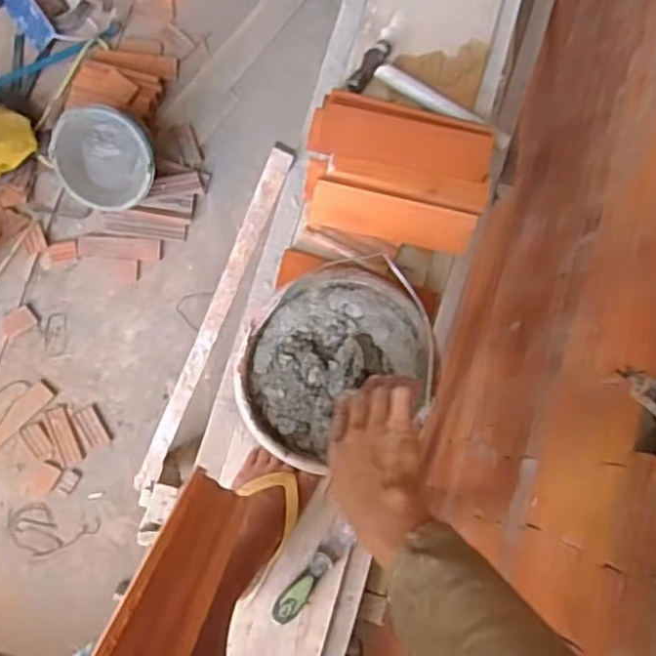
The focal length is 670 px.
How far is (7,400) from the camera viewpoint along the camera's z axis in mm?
1869

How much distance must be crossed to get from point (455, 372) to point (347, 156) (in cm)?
91.0

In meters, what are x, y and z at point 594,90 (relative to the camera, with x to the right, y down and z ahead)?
(0.540, -0.483, 1.375)

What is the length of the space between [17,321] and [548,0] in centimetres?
155.0

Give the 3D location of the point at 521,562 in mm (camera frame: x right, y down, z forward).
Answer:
(294, 356, 1019)

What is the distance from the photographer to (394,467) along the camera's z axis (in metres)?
0.53

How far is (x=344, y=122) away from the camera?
3.007ft

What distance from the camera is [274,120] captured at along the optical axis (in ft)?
6.92

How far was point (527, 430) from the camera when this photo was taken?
1.19m

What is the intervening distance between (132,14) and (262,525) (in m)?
1.70

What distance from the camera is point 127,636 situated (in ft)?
1.50

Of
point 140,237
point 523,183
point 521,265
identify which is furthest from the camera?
point 140,237

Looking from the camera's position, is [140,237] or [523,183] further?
[140,237]

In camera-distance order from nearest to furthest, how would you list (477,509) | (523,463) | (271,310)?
(271,310), (523,463), (477,509)

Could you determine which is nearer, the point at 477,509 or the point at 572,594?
the point at 572,594

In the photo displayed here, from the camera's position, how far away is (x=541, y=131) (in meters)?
1.69

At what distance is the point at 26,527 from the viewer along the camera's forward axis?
1819 millimetres

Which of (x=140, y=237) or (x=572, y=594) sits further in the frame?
(x=140, y=237)

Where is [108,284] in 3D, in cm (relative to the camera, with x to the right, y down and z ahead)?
(-62.4, -12.3, 190.5)

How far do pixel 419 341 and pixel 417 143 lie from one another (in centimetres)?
28.3

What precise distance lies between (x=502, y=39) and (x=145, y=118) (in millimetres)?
1183

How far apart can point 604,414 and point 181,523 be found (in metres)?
0.66

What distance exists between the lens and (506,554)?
1.08 meters
